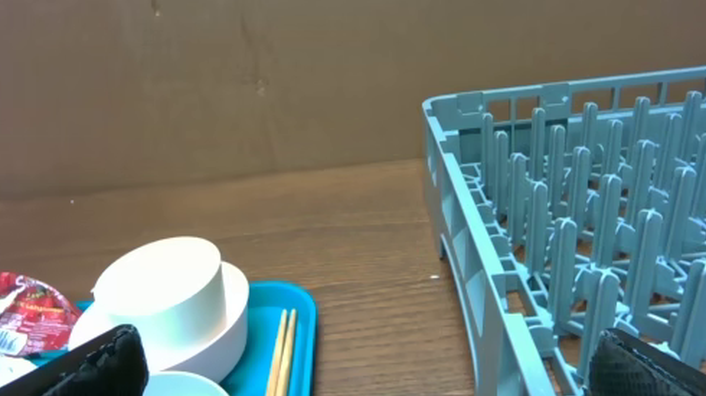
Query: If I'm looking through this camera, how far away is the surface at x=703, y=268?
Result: 9.5 inches
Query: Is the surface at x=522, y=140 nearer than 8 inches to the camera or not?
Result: No
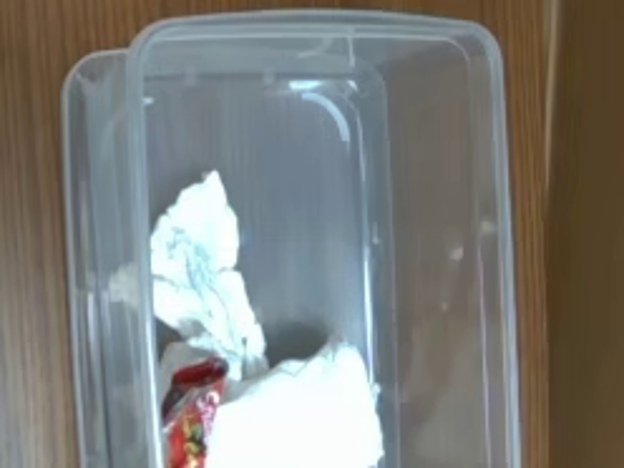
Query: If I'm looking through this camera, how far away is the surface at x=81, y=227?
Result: 15.6 inches
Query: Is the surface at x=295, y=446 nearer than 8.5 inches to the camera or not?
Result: No
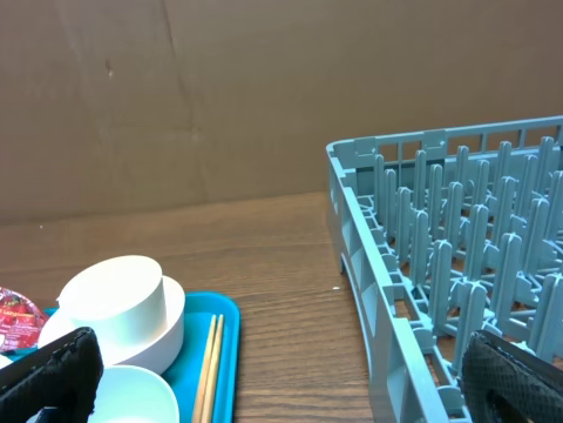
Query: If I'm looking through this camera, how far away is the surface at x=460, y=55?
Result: 21.3 inches
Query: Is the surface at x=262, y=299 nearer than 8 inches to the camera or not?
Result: No
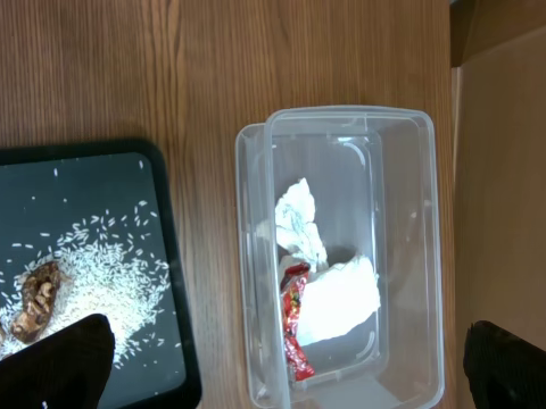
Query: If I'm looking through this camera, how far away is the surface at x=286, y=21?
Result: 16.9 inches
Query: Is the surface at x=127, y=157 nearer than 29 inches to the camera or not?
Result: Yes
